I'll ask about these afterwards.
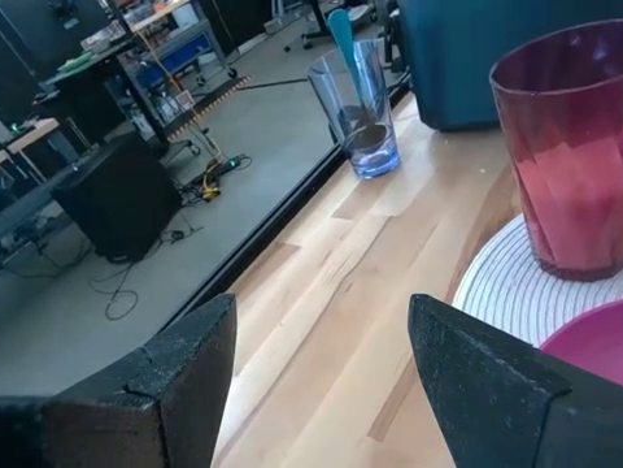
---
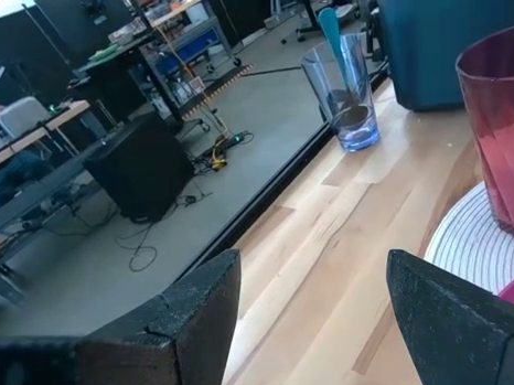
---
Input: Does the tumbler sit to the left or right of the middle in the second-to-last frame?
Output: right
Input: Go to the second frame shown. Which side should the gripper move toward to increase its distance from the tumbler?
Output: left
